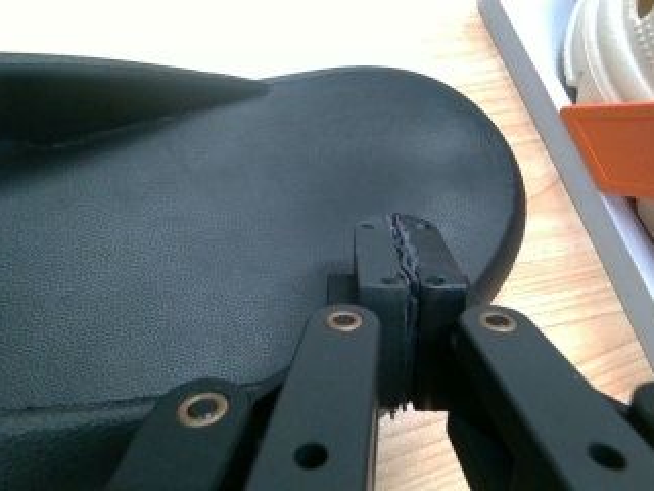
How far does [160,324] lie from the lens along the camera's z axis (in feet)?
0.335

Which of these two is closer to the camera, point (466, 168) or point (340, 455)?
point (340, 455)

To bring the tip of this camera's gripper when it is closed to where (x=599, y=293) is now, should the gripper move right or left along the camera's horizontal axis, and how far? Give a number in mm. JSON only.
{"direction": "right", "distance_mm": 84}

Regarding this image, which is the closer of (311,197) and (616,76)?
(311,197)

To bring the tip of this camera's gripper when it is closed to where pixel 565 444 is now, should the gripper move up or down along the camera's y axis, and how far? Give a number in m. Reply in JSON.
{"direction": "down", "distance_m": 0.020}

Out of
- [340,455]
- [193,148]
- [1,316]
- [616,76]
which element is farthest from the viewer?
[616,76]

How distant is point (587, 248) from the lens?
0.162 m

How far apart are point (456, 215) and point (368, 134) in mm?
36

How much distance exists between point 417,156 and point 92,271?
0.303 feet

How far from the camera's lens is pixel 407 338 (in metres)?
0.082

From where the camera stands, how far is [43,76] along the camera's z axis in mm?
95

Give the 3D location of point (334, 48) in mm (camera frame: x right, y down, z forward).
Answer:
(3, -78, 174)

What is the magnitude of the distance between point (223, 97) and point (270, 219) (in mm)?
37

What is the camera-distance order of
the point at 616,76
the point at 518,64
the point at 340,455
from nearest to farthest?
the point at 340,455
the point at 616,76
the point at 518,64

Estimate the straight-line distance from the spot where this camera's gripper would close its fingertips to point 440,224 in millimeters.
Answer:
24

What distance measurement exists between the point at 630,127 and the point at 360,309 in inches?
4.98

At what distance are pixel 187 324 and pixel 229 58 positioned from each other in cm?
10.3

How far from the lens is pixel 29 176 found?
0.107 metres

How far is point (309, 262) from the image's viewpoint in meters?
0.110

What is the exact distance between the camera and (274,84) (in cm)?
13.0

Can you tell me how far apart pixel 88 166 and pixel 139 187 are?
0.042 ft

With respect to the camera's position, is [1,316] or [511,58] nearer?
[1,316]

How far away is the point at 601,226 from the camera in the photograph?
15.9cm

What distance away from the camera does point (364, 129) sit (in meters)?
0.132

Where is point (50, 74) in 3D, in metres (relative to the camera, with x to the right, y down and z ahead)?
(-0.058, -0.036, 0.095)

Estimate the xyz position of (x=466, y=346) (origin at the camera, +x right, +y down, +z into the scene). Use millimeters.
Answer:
(22, 16, 69)

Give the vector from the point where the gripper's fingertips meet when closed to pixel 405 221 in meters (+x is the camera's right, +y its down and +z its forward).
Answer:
(0.003, -0.007, -0.008)
